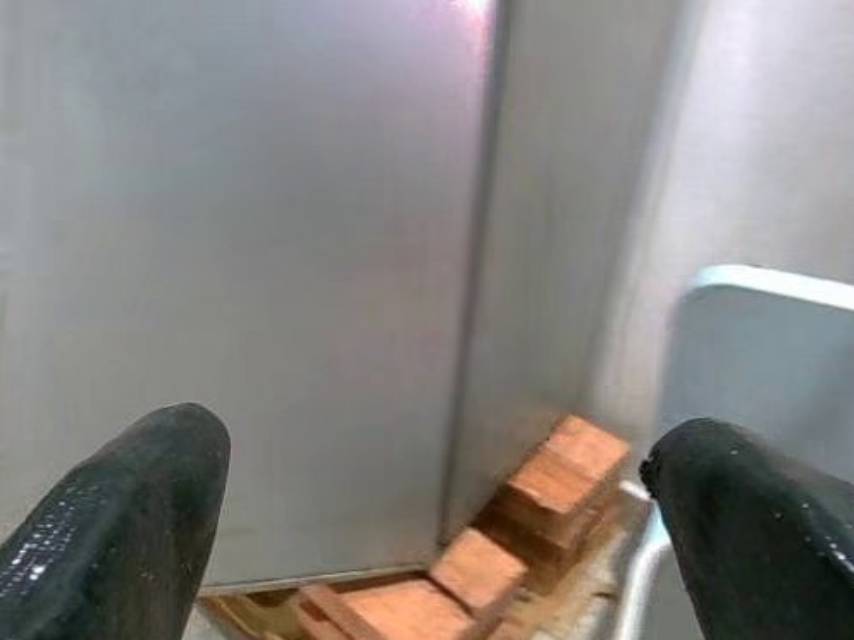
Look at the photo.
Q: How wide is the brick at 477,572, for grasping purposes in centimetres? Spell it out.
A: nine centimetres
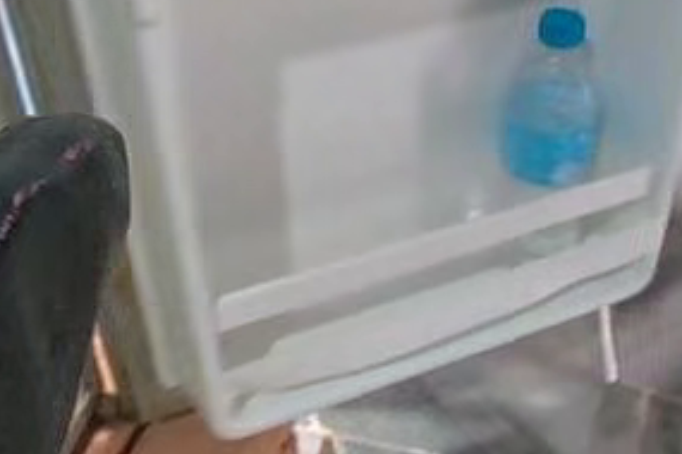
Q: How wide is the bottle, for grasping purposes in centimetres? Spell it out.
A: six centimetres
